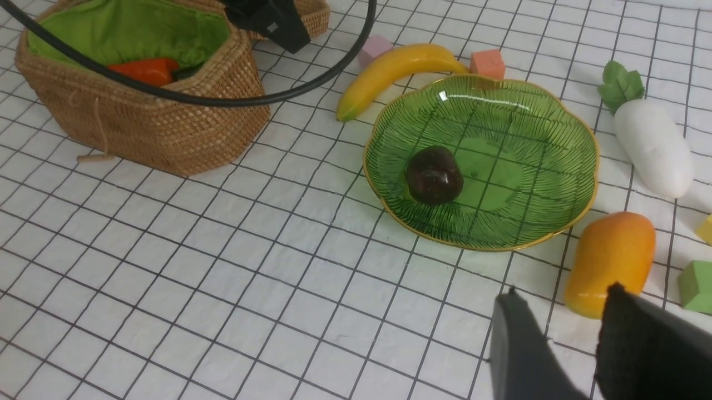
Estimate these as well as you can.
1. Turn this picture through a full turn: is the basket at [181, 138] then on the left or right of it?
left
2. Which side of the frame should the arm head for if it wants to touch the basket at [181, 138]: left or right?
left
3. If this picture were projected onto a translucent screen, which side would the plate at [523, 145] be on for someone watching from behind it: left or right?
left
